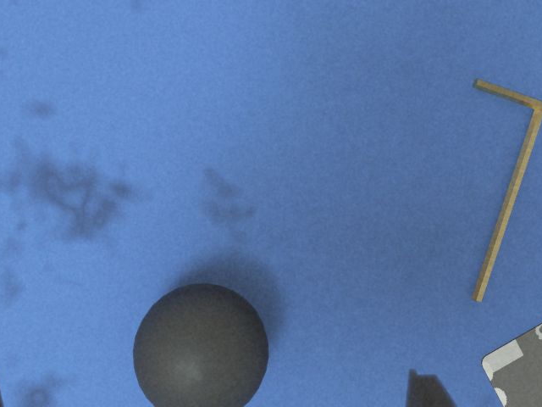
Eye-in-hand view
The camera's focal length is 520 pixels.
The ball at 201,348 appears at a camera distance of 14.4 centimeters.
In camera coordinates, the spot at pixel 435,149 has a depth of 19.0 centimeters.
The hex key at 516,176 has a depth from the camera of 19.0 centimeters.
